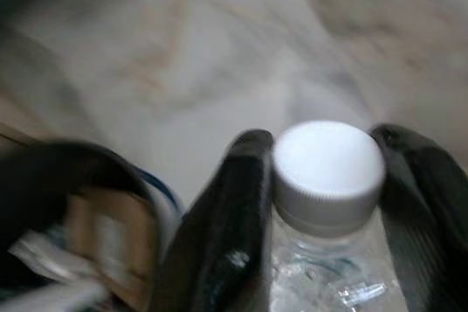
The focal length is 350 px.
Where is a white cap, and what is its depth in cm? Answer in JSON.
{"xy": [328, 164], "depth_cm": 8.2}
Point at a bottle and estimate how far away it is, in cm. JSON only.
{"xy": [313, 239], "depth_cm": 9.0}
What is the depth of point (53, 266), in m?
0.535
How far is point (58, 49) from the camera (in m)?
0.832
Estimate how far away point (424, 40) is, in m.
0.898
